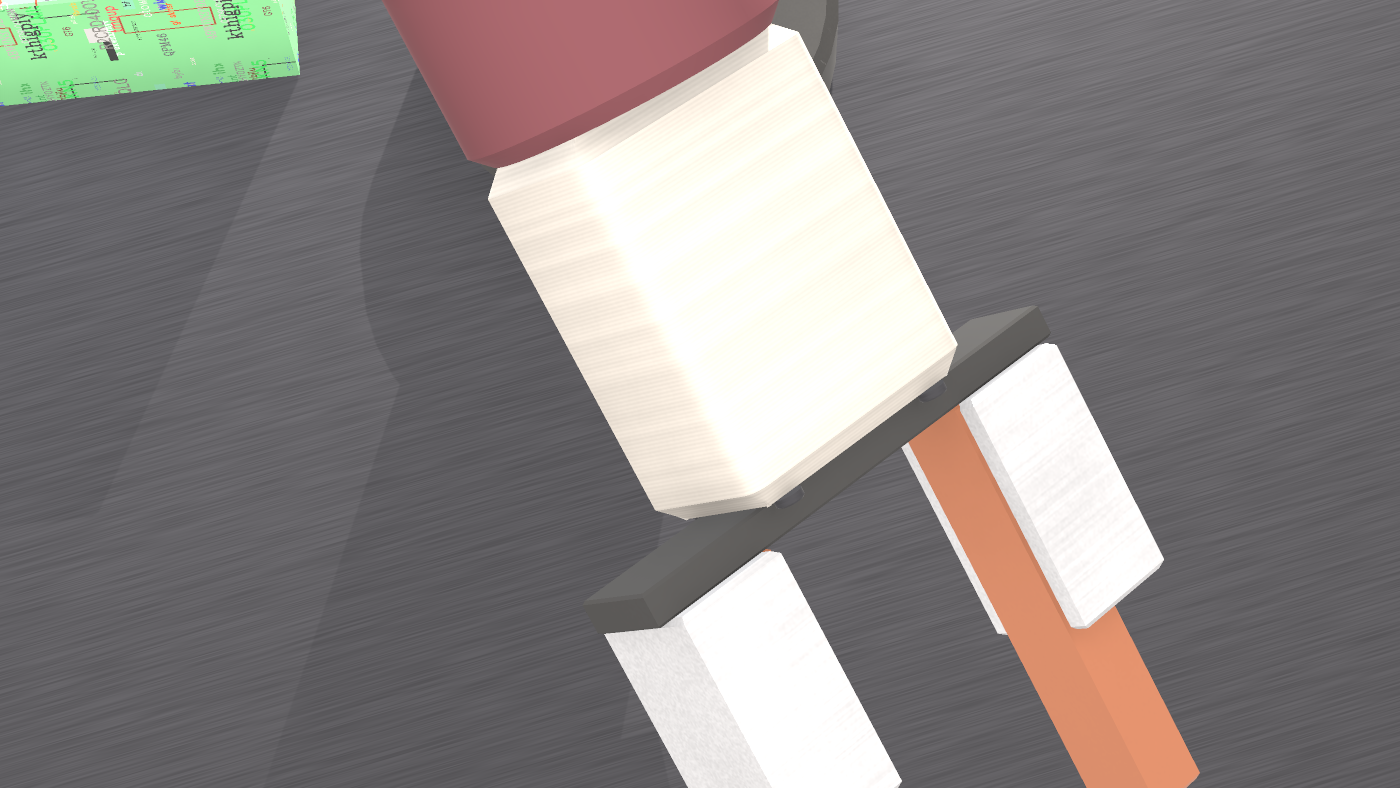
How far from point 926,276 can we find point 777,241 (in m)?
0.490

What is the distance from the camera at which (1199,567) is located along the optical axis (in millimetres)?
901

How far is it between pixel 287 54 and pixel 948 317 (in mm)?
230

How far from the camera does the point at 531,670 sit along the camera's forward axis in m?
0.892

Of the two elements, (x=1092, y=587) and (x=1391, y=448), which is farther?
(x=1391, y=448)

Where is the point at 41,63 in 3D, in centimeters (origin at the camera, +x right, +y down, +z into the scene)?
(-21.1, -10.6, 94.3)

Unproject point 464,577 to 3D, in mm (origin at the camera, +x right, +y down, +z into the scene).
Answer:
(-72, 56, 903)

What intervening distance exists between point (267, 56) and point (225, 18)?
0.028 m

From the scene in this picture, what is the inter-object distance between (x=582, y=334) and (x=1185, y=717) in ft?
1.538

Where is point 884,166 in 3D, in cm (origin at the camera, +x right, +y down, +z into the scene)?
(6.0, -7.4, 95.4)

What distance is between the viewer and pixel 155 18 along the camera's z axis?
0.925 m

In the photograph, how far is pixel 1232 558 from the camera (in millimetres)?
902

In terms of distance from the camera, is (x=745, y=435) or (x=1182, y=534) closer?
(x=745, y=435)

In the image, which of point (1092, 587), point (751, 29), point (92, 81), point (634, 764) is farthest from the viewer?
point (92, 81)

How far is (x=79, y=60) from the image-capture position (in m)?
0.944

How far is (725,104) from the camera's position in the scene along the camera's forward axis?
0.451 metres

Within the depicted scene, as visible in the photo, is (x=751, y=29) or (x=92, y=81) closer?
(x=751, y=29)

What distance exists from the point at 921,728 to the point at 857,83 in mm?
219

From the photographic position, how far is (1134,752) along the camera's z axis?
491 millimetres

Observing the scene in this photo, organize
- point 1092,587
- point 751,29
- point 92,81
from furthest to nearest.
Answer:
point 92,81
point 1092,587
point 751,29

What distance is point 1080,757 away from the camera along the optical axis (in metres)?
0.501

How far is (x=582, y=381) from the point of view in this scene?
0.927 meters

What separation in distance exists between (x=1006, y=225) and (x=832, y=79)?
76mm
